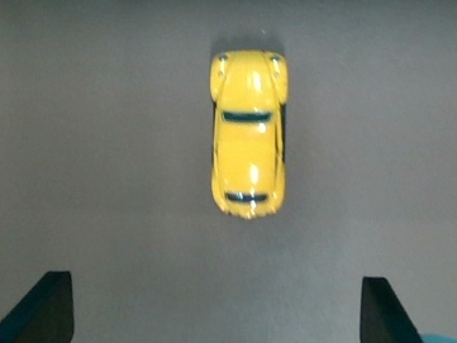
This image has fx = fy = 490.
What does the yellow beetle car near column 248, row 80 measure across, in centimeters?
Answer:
4.2 cm
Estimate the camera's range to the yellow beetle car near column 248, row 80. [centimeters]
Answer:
28.9 cm
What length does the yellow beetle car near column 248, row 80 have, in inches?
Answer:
4.0 in
